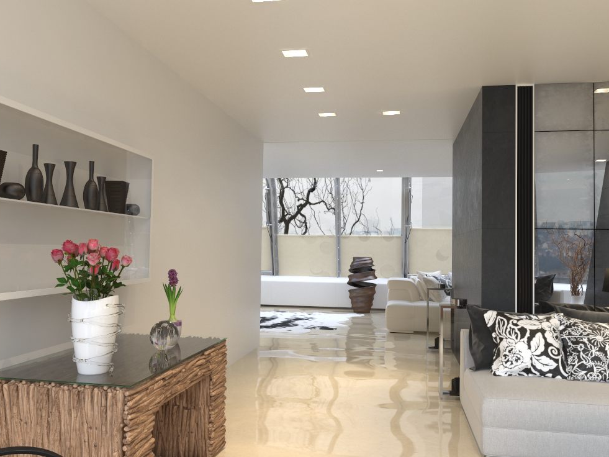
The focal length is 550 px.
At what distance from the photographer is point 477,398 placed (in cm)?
380

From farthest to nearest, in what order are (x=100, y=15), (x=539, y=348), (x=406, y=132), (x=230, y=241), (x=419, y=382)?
(x=406, y=132) > (x=230, y=241) > (x=419, y=382) > (x=539, y=348) > (x=100, y=15)

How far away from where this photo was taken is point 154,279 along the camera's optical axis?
14.6 ft

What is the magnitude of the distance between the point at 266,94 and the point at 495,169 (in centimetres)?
230

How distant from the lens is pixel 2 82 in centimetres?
271

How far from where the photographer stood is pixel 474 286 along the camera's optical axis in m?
5.46

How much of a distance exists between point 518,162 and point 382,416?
2.54 m

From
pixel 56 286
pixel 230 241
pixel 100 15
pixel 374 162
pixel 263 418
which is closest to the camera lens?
pixel 56 286

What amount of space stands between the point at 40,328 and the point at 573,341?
3654 mm

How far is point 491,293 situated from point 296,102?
271 cm

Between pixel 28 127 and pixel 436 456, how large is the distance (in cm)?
317

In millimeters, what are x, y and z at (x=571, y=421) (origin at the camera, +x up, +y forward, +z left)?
(-1233, 3538, -1707)

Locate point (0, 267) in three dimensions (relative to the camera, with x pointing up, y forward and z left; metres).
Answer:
(-0.18, 2.48, 1.37)

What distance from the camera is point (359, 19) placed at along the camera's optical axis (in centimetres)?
366

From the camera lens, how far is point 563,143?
4937 mm

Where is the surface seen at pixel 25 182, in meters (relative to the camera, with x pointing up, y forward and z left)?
(0.22, 2.63, 1.34)

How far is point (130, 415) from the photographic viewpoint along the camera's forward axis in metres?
2.43

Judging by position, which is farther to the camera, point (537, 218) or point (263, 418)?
point (537, 218)

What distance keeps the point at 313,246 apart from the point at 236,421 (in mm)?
9013

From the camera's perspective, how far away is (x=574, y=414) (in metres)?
3.54

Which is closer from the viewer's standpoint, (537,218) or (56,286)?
(56,286)

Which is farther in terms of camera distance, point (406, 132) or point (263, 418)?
point (406, 132)

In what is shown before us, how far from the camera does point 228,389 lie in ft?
17.6
